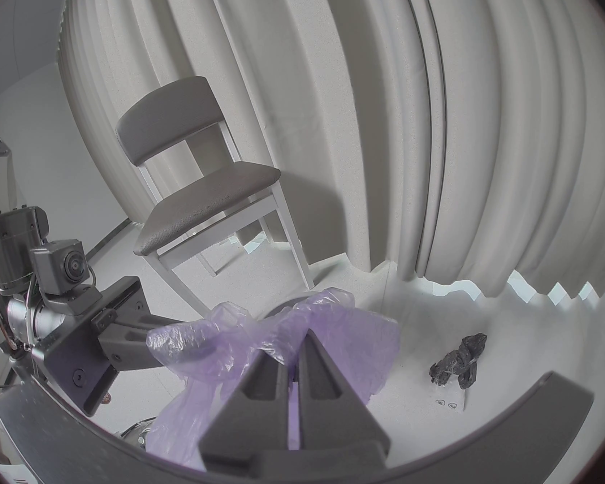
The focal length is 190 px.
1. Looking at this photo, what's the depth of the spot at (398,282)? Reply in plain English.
From the viewpoint of this photo, the spot at (398,282) is 60 cm away.
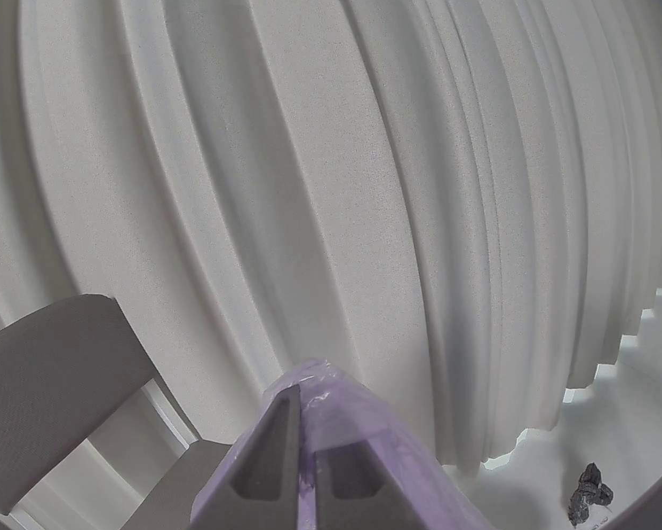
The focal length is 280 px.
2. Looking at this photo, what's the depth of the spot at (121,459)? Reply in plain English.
From the viewpoint of this photo, the spot at (121,459) is 41 cm away.
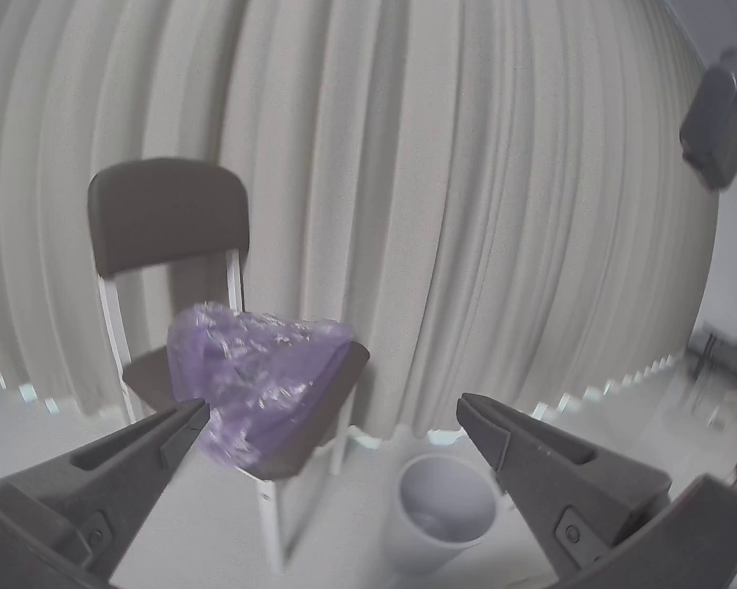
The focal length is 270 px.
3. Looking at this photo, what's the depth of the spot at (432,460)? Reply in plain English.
From the viewpoint of this photo, the spot at (432,460) is 59 cm away.
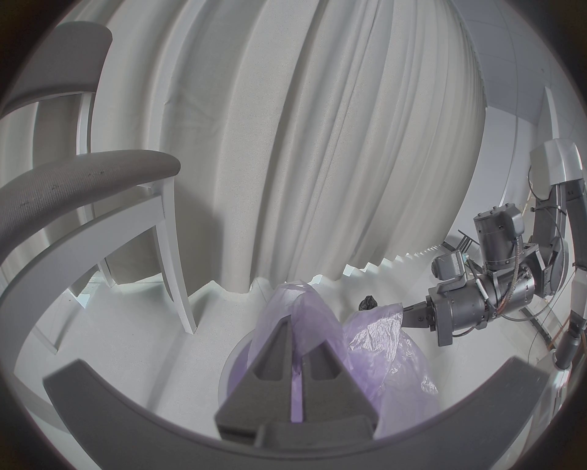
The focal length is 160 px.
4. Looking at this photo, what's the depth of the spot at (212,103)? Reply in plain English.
From the viewpoint of this photo, the spot at (212,103) is 26 cm away.
